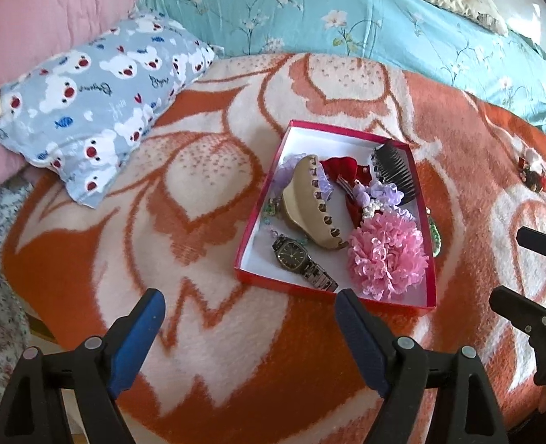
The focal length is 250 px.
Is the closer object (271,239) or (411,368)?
(411,368)

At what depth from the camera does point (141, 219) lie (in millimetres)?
301

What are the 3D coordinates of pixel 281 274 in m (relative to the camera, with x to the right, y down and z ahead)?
(0.009, 0.055, 0.254)

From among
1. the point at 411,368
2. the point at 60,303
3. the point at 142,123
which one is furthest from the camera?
the point at 142,123

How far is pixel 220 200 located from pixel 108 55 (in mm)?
358

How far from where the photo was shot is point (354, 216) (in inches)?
11.39

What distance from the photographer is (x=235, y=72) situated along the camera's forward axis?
0.54 m

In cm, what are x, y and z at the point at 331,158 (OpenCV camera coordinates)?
(8.7, -9.3, 35.2)

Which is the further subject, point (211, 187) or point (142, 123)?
point (142, 123)

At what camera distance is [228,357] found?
0.662 feet

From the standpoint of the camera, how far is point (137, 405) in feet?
0.57

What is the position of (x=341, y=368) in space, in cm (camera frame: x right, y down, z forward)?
(6.3, 12.8, 18.6)

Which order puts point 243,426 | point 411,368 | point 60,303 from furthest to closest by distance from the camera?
point 60,303
point 243,426
point 411,368

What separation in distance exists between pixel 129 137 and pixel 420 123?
0.60 metres

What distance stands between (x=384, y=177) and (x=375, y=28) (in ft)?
1.45

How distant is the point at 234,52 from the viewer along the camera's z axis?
0.57m

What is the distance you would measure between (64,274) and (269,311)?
285 millimetres

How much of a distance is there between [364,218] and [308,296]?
0.11 m

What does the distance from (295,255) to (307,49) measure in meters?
0.56

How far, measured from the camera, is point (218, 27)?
0.51m

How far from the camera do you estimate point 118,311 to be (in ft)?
0.75

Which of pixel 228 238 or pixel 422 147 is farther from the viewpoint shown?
pixel 422 147

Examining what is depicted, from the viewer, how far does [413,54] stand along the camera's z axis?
1.527 feet
